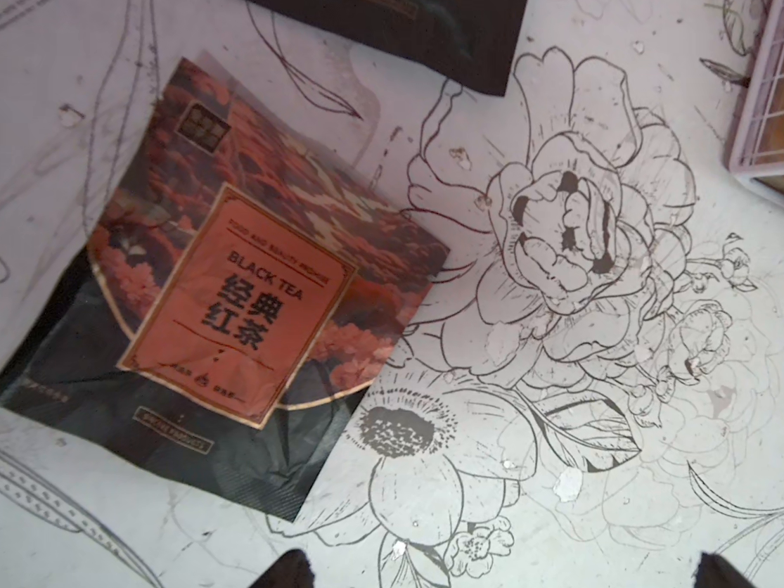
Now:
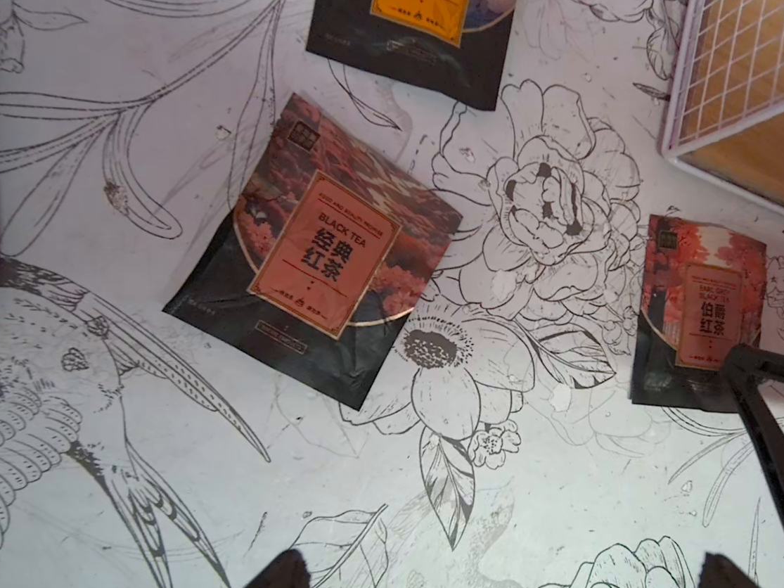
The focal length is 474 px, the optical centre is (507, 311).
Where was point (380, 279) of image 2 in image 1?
[324, 344]
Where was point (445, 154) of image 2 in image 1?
[428, 157]
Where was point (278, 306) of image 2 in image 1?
[169, 386]
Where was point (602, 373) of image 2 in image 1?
[623, 452]
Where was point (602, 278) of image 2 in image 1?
[635, 330]
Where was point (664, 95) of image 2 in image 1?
[741, 78]
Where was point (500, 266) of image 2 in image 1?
[499, 317]
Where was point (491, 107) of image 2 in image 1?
[499, 90]
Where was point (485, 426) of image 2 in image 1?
[468, 526]
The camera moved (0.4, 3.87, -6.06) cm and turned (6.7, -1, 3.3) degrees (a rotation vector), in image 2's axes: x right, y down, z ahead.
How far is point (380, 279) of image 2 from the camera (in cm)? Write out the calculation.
Same point in image 1: (324, 344)
Lens distortion: small
Corrected for the turn = (324, 344) rotated by (-6.7, 1, -3.3) degrees = (334, 410)
Parallax in y = 410 - 279 = 131 px
Pixels from centre = 410 - 311 = 99 px
Depth = (focal length · move down - pixels from centre · move ahead) / parallax = (474 · 3.87 - 99 · (-6.06)) / 131 = (1834.38 - (-599.94)) / 131 = 2434.32 / 131 = 18.6 cm
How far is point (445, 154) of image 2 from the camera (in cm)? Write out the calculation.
Same point in image 1: (428, 157)
Lens distortion: small, but non-square pixels can throw off triangulation
Estimated depth ≈ 20.4 cm
